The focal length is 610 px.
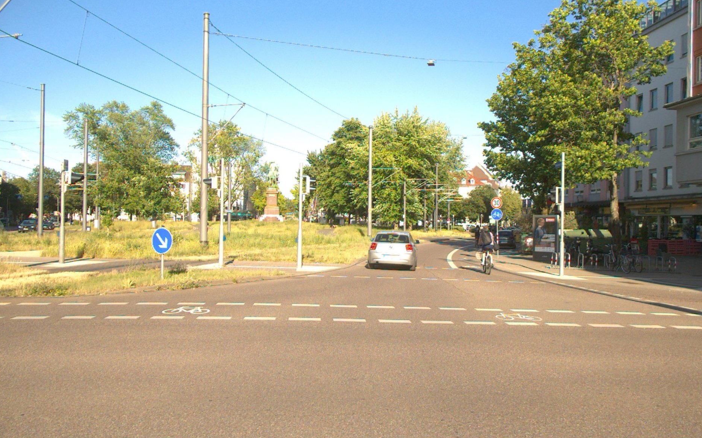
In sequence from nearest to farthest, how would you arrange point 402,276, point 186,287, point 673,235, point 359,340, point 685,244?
1. point 359,340
2. point 186,287
3. point 402,276
4. point 685,244
5. point 673,235

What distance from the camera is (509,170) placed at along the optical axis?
4054cm

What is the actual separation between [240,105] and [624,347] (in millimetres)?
24657

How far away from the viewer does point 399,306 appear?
11586mm

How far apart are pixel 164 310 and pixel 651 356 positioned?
7390 mm

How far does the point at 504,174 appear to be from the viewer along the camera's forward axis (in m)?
41.9

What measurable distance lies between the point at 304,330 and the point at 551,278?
14.8 metres

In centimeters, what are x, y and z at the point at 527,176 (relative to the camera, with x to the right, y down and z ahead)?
(1150, -263, 3948)

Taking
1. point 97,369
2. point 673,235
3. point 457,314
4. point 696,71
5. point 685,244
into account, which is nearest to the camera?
point 97,369

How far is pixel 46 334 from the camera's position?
807cm

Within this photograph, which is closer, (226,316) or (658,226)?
(226,316)

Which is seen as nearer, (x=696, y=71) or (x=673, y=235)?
(x=696, y=71)

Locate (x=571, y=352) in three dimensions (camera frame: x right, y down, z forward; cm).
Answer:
(271, 156, 744)

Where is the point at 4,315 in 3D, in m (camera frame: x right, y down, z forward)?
(-5.48, 1.47, 9.70)

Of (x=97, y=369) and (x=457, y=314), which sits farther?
(x=457, y=314)

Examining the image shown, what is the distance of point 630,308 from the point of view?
12361 millimetres

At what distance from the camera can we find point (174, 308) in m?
10.6

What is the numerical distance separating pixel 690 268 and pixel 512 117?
58.5 ft

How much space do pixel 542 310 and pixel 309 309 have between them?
4.47m

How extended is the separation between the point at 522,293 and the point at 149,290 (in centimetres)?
884

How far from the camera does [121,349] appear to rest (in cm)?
705

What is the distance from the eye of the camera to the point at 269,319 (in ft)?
31.2

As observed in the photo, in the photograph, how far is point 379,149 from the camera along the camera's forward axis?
78.5m
